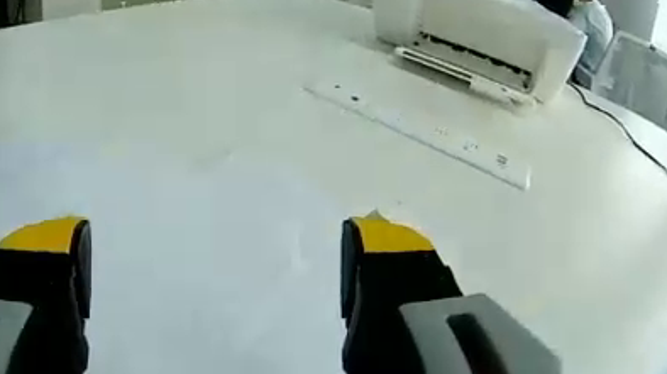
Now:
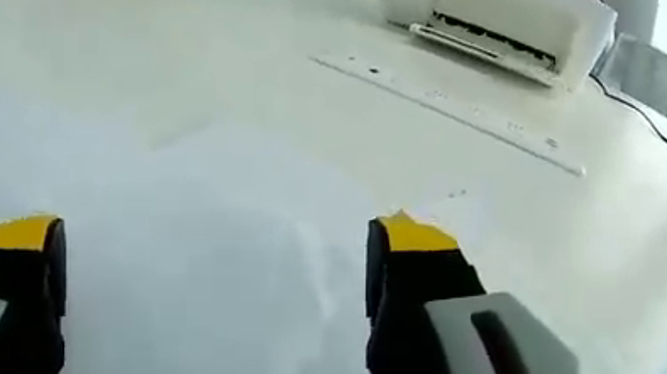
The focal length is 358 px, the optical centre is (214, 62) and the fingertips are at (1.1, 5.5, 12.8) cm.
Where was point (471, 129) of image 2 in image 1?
[431, 150]
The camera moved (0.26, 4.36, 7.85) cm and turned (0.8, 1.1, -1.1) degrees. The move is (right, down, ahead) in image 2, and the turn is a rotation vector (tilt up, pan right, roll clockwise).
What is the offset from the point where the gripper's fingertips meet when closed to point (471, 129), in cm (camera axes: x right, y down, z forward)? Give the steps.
In image 1: (431, 150)
Lens distortion: too large to triangulate
Depth by eye ≈ 23.1 cm
Right of the camera ≈ 20.8 cm
Down from the camera ≈ 5.4 cm
Offset = (right, down, depth) − fingertips = (20.8, 5.4, 23.1) − (1.1, 5.5, 12.8) = (19.7, -0.1, 10.3) cm
Is that point where the fingertips would close? no
